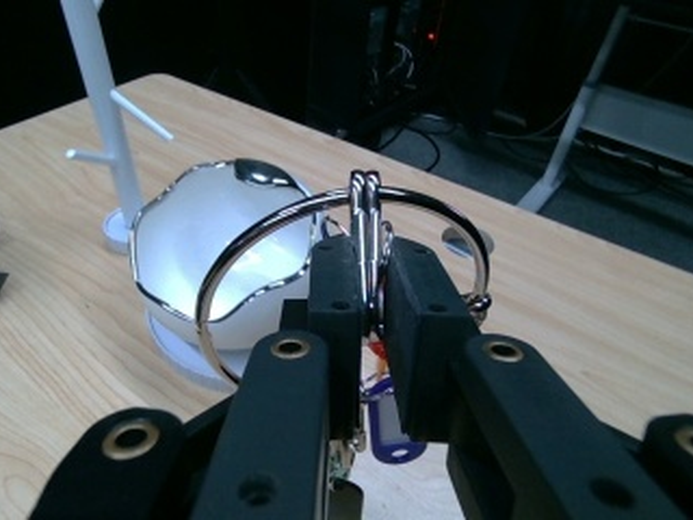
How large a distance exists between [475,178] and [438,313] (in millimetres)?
1762

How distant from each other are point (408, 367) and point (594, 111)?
66.33 inches

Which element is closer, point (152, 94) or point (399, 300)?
point (399, 300)

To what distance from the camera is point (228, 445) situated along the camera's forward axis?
5.3 cm

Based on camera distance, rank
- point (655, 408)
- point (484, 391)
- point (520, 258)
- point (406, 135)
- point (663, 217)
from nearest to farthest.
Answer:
point (484, 391) → point (655, 408) → point (520, 258) → point (663, 217) → point (406, 135)

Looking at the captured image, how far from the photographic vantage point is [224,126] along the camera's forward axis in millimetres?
591

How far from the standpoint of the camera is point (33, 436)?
0.944 ft

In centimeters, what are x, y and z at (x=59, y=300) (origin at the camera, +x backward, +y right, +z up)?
(-37.0, -23.1, -3.2)

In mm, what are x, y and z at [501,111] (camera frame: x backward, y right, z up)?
(-2066, 672, 645)

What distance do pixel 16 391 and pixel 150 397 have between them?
0.301ft

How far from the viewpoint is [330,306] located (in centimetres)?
8.0

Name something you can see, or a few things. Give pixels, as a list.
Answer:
- metal key ring [364,230]
- blue tag [388,423]

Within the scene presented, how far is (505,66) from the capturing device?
4.841ft

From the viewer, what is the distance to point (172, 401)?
0.312 meters

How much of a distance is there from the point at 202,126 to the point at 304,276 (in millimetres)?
390

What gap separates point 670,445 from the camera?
2.22 inches

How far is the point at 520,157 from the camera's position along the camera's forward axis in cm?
187.4

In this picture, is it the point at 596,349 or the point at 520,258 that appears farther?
the point at 520,258
